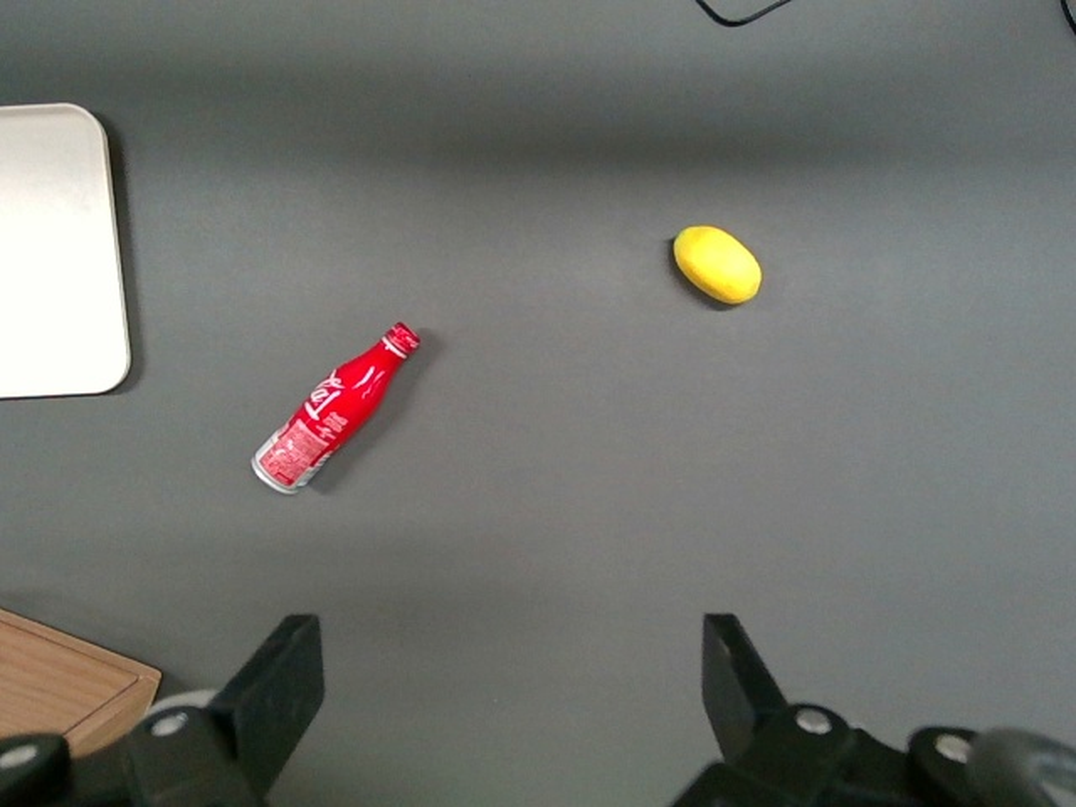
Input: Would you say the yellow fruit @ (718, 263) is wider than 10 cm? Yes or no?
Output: No
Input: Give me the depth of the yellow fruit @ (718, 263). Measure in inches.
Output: 21.0 in
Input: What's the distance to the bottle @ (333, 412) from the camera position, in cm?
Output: 54.1 cm
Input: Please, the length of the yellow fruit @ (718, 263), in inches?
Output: 3.2 in
